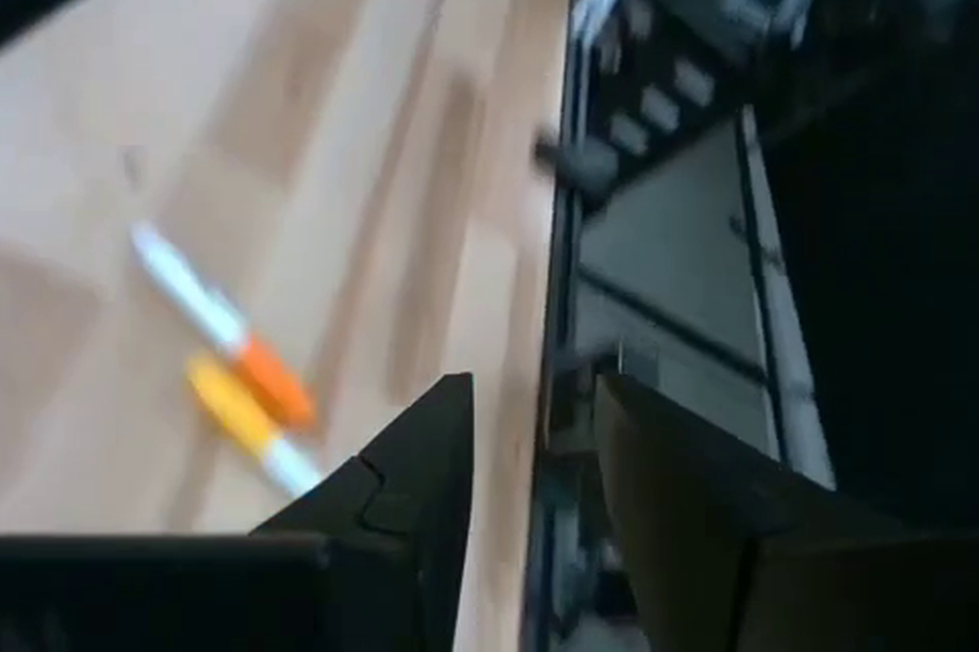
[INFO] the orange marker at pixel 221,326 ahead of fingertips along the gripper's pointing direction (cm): 11.7
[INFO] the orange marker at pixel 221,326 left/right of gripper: left
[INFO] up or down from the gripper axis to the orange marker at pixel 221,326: down
